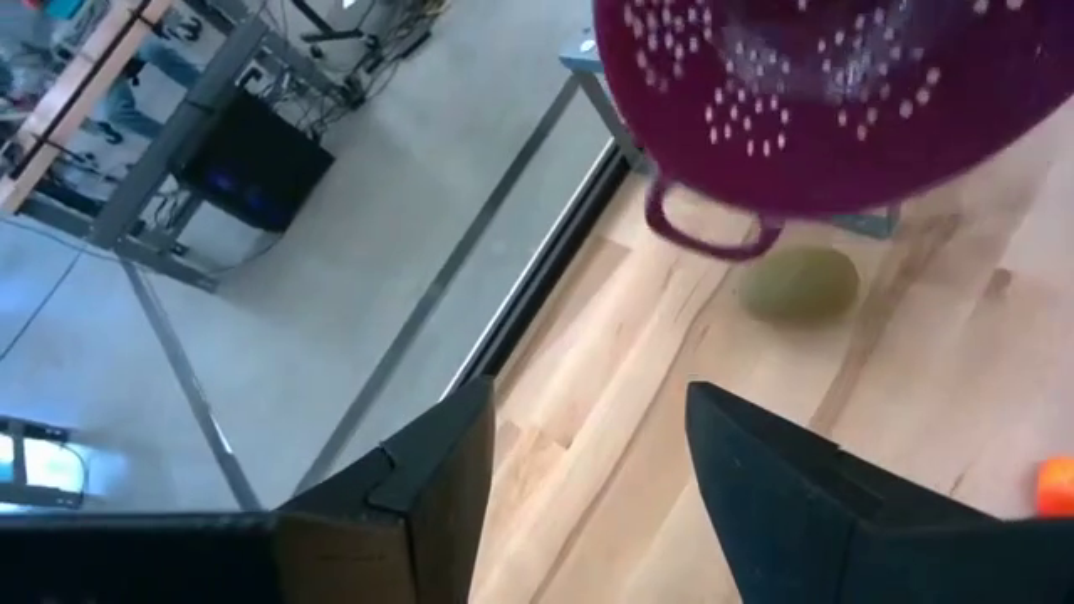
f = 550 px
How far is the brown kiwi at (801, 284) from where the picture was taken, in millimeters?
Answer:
The camera is 322 millimeters from the brown kiwi at (801, 284).
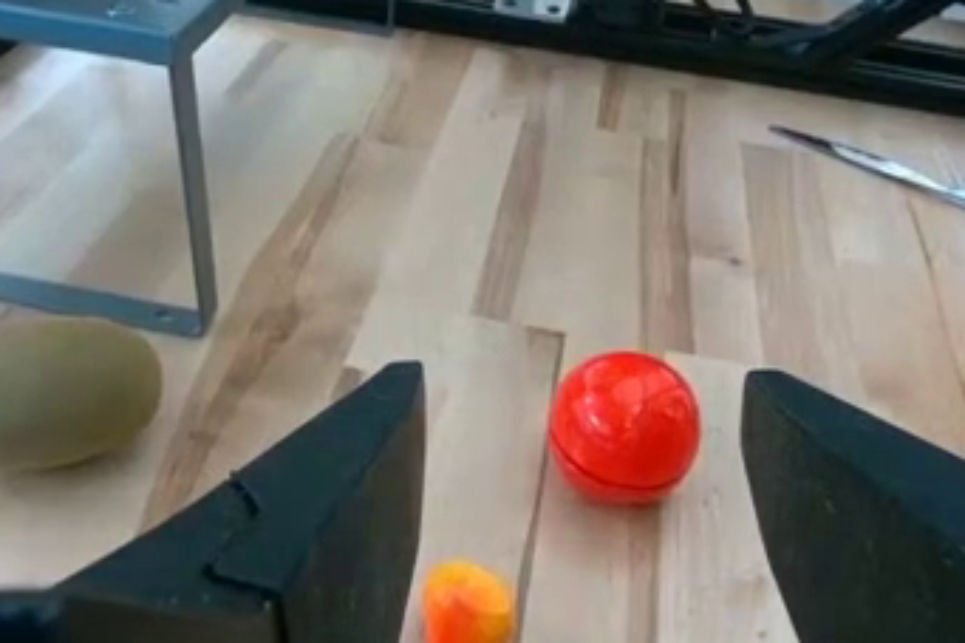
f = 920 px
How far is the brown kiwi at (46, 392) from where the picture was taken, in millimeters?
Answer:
The camera is 295 millimeters from the brown kiwi at (46, 392).
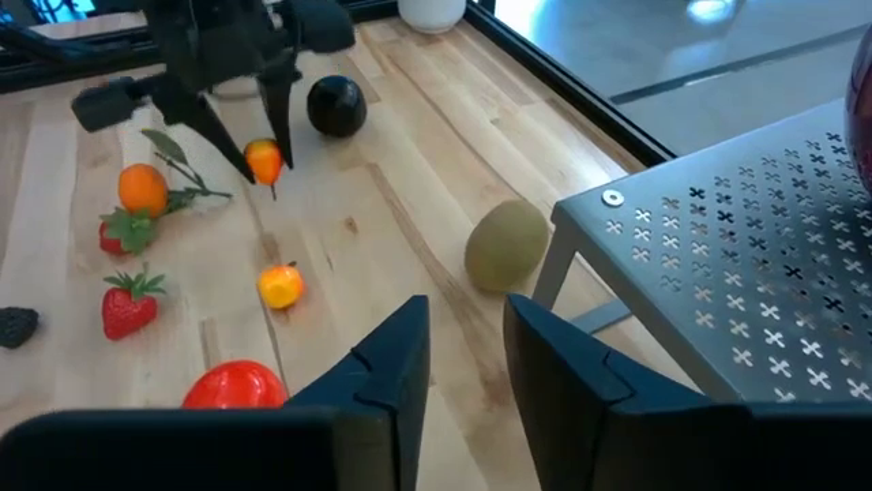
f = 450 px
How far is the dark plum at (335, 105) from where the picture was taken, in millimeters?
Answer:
The camera is 420 millimeters from the dark plum at (335, 105).
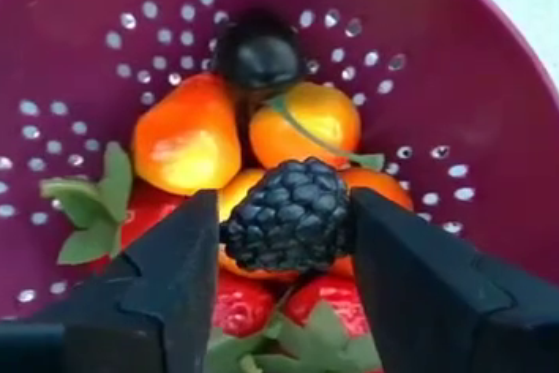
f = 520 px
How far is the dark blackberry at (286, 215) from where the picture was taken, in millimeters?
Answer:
The camera is 99 millimeters from the dark blackberry at (286, 215).
